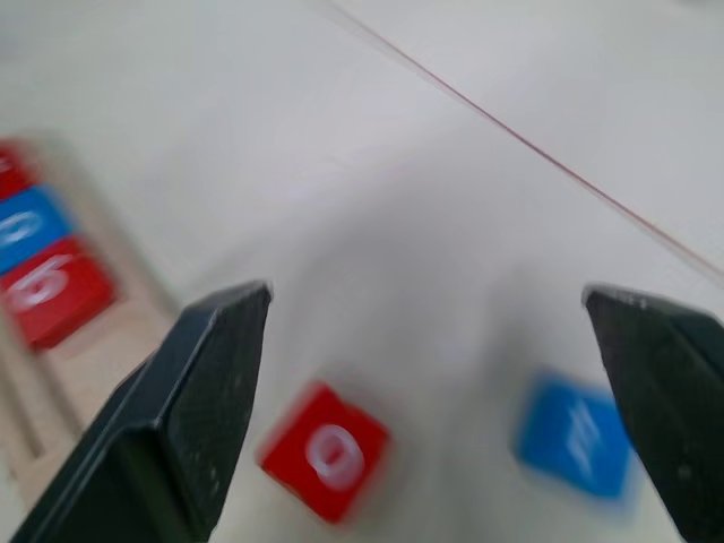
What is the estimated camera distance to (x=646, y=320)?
0.077m

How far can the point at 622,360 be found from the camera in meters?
0.085

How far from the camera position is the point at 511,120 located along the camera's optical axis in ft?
0.634

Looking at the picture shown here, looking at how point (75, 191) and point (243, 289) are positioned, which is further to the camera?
point (75, 191)

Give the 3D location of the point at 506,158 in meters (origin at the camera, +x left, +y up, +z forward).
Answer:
(-0.063, 0.047, 0.185)

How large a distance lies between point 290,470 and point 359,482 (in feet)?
0.059

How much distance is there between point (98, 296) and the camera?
153 mm

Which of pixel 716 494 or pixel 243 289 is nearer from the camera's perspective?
pixel 716 494

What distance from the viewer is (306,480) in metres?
0.112

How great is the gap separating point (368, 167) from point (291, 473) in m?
0.119

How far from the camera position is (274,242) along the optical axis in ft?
0.542

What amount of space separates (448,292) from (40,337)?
0.136m

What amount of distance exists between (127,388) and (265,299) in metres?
0.037

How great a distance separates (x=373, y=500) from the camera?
11.7 cm

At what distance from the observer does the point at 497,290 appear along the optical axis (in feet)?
0.506

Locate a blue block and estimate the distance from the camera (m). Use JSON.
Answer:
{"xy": [574, 437], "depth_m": 0.118}

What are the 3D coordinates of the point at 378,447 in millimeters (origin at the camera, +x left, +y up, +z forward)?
(-6, -47, 120)
